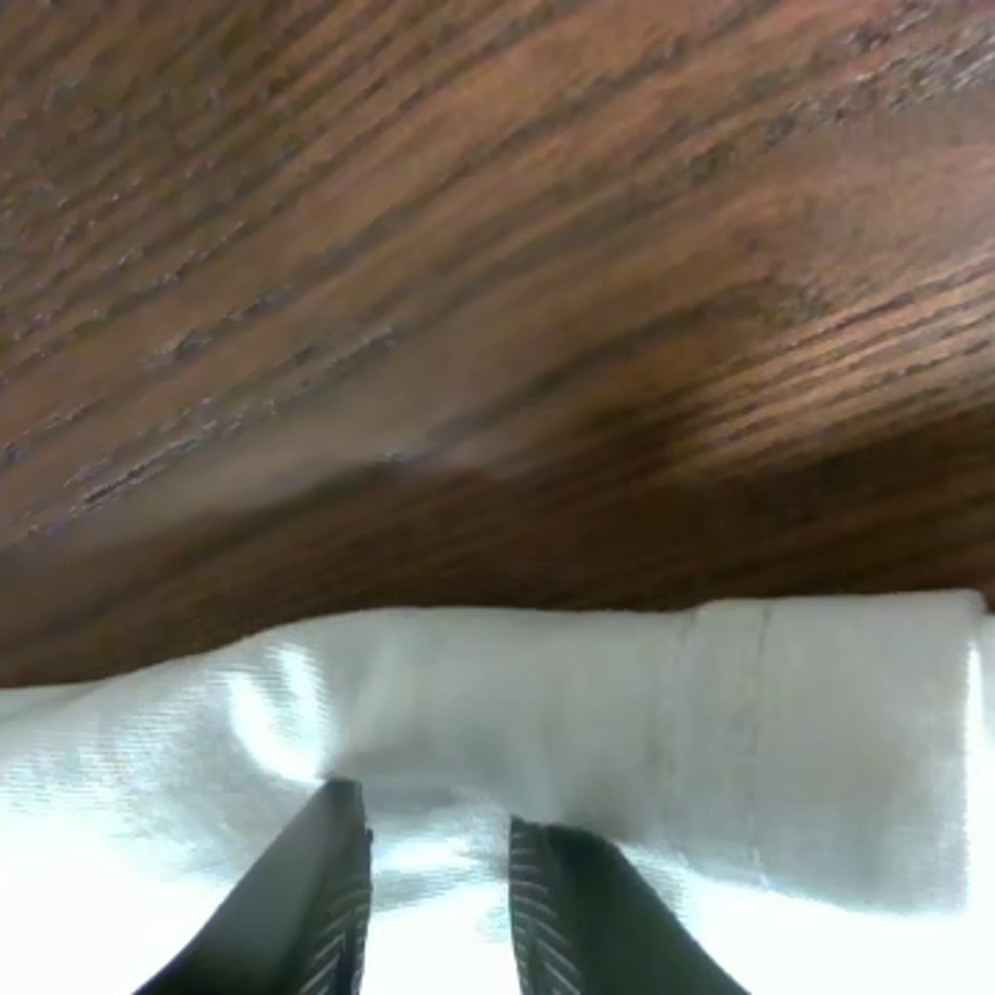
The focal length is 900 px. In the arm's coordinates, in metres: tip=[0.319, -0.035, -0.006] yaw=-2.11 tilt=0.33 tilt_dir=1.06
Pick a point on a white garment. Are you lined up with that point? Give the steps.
White garment: at (725, 747)
Spot straight below the gripper: (438, 823)
Gap right in the picture ≈ 0.027 m
Gap up in the picture ≈ 0.022 m
Picture right, in the arm's axes = (cos(yaw), sin(yaw)) = (cos(-2.11), sin(-2.11)) = (-0.513, -0.858)
Picture up, in the arm's axes = (-sin(yaw), cos(yaw)) = (0.858, -0.513)
Move = gap right * picture right + gap up * picture up = 0.027 * (-0.513, -0.858) + 0.022 * (0.858, -0.513) = (0.005, -0.034) m
Goal = tip + move = (0.319, -0.035) + (0.005, -0.034) = (0.324, -0.069) m
Distance to move = sqrt(0.005^2 + (-0.034)^2) = 0.034 m
Lined up (within 0.02 m)? 0.034 >= 0.02, so no
